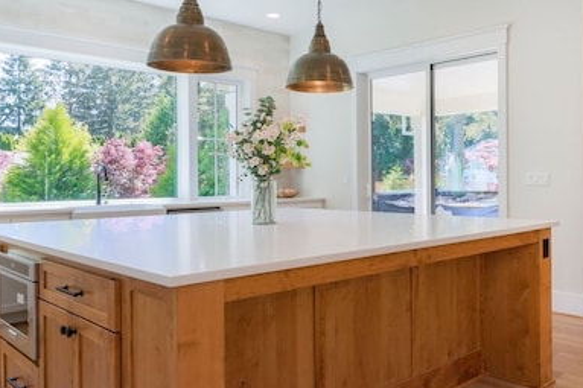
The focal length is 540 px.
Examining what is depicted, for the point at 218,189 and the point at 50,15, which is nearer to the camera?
the point at 50,15

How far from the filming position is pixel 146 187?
218 inches

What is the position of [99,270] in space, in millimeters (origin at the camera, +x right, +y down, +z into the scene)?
(-625, 249, 1738)

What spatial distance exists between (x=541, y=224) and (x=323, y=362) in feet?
4.87

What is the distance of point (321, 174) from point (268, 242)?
171 inches

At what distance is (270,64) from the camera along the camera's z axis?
640 centimetres

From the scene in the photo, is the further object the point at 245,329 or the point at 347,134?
the point at 347,134

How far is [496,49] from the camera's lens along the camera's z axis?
15.6 ft

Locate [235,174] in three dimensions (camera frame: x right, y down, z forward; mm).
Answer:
(-659, -226, 6294)

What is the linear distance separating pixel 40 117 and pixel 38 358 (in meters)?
3.36

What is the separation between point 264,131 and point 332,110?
357 centimetres

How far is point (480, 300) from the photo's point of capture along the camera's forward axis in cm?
304

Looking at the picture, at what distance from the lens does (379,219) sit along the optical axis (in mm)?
3022

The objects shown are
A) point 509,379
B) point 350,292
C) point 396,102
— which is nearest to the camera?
point 350,292

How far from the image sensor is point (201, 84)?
19.5 feet

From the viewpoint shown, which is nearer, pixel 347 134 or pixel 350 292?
pixel 350 292

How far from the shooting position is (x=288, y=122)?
2770 millimetres

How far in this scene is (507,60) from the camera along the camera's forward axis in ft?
15.3

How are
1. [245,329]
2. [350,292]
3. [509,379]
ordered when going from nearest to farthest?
1. [245,329]
2. [350,292]
3. [509,379]

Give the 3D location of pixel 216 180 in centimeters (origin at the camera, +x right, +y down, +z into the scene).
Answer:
(-85, -15, 613)

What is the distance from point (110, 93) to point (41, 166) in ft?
3.25

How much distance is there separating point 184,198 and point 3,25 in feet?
7.54

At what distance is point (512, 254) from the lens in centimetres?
291
